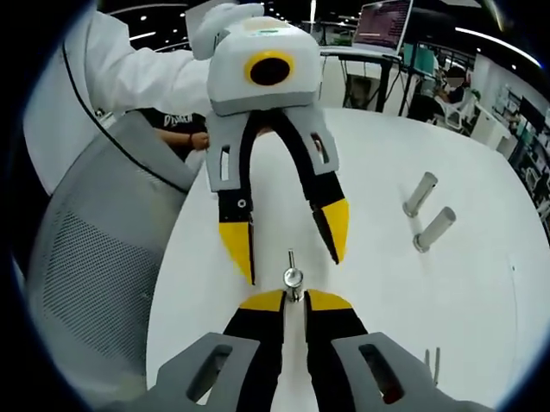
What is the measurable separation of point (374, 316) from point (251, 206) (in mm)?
154

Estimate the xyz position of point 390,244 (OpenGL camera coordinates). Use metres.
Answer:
(0.134, -0.044, -0.179)

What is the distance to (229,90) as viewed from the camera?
0.095 meters

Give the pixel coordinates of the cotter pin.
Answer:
[291, 259]

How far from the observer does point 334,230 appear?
5.00 inches

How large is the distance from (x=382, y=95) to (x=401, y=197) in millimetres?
607

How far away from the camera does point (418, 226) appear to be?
18.7 cm

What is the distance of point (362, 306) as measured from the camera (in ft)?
0.470

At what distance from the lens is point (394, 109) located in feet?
4.600

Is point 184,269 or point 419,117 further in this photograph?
point 419,117

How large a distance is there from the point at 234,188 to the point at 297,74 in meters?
0.085

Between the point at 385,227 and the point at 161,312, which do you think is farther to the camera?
the point at 385,227

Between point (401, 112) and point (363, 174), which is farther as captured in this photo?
point (401, 112)

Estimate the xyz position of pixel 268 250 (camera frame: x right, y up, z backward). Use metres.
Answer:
(-0.007, -0.048, -0.195)

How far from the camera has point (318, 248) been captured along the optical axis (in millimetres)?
190

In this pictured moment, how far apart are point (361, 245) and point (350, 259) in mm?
23

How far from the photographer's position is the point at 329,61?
3.795ft

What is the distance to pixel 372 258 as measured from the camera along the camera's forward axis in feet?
0.568
